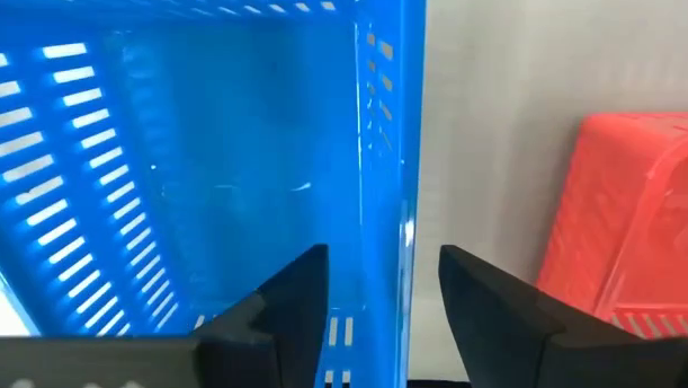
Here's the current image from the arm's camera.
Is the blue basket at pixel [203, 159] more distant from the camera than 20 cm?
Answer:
No.
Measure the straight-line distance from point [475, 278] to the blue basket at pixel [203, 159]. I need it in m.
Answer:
Around 0.115 m, point to point.
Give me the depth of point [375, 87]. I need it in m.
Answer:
Roughly 0.102 m from the viewpoint.
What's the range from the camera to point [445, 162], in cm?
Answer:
Depth: 14.2 cm.
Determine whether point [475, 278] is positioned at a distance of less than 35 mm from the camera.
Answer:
No.
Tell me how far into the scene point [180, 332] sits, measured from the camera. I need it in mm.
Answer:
180 mm or so.
